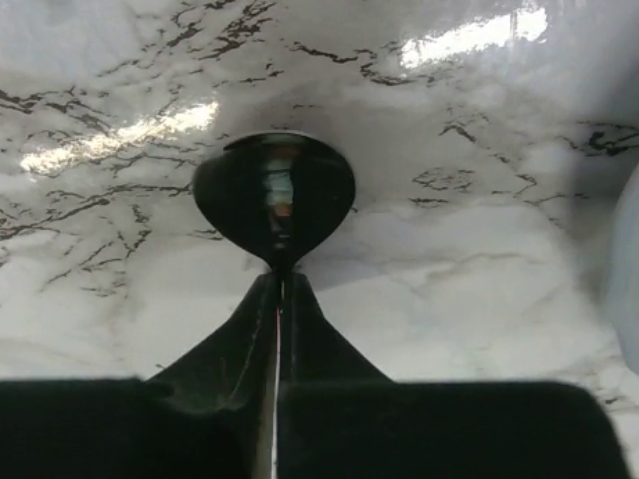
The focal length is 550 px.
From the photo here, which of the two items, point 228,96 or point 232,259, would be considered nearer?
point 228,96

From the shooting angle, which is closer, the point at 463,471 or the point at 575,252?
the point at 463,471

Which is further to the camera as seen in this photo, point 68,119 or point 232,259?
point 232,259

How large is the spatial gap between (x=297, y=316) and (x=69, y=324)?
8.9cm

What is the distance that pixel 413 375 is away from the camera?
0.18 meters

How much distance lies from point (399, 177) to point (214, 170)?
44 millimetres

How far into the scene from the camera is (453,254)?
145 millimetres

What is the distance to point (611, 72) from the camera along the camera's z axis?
0.372 ft

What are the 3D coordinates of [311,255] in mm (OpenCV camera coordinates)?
(-2, 4, 145)

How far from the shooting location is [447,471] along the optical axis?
31mm

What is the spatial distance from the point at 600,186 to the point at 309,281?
7.7 cm

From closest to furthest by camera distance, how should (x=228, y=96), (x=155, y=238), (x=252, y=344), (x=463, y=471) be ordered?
(x=463, y=471), (x=252, y=344), (x=228, y=96), (x=155, y=238)

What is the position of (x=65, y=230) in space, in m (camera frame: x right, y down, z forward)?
(-0.067, -0.002, 0.141)

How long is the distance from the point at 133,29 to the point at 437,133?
0.07m

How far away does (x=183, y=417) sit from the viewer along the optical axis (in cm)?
4.2

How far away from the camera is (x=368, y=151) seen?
12.6cm

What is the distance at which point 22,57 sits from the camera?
0.367ft

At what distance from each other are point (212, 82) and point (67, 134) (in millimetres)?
38

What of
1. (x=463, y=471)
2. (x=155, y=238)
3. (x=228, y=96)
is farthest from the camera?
(x=155, y=238)

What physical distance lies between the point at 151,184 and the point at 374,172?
0.178ft

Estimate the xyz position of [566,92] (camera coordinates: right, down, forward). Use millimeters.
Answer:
(53, -32, 116)

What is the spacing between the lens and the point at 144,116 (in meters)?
0.12

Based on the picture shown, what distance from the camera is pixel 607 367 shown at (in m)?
0.17
